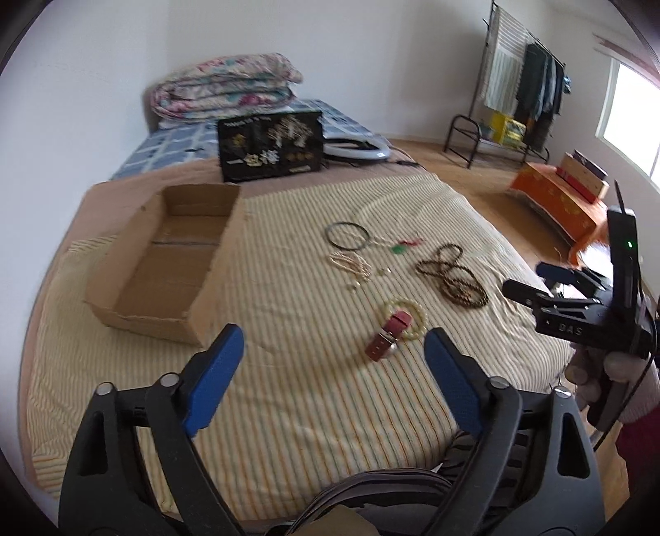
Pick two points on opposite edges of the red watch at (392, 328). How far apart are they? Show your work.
Actual size ≈ 6.1 cm
Edge pixels: (372, 360), (405, 311)
Size in the image = √((405 − 372)² + (360 − 311)²) = 59 px
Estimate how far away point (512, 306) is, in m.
0.334
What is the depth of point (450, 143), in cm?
203.6
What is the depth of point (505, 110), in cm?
152.9
